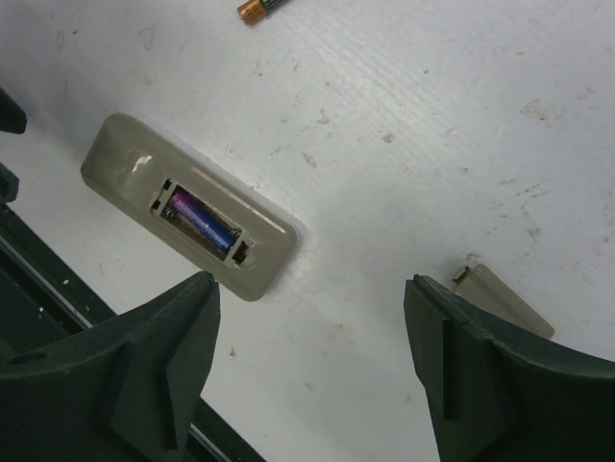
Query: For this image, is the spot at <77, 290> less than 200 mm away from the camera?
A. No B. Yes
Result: A. No
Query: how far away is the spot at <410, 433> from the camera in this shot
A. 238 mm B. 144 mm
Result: A. 238 mm
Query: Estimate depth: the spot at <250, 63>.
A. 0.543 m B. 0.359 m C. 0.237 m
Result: C. 0.237 m
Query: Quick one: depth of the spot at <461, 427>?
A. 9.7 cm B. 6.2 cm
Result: A. 9.7 cm
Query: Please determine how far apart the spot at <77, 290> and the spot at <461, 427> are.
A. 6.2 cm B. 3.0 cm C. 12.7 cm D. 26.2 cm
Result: D. 26.2 cm
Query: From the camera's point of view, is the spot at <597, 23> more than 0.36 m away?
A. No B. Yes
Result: A. No
